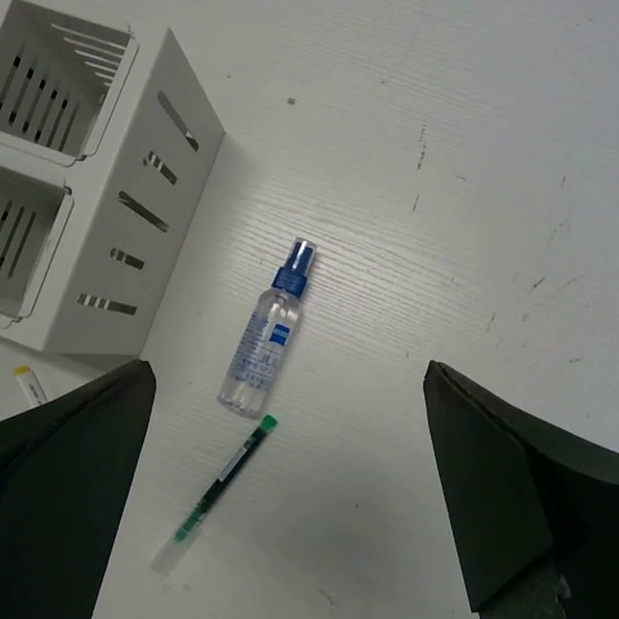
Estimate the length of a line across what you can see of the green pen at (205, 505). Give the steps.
Physical span ≈ 14.2 cm
Edge pixels: (157, 570), (272, 416)
Span in the image = sqrt((272 - 157)^2 + (570 - 416)^2) = 192 px
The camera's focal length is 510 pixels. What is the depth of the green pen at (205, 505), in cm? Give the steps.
Distance from the camera = focal length * physical span / span in the image = 510 * 14.2 / 192 = 37.7 cm
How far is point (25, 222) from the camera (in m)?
0.35
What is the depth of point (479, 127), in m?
0.38
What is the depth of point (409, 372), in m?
0.37
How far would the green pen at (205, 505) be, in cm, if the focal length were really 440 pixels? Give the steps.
Distance from the camera = focal length * physical span / span in the image = 440 * 14.2 / 192 = 32.5 cm
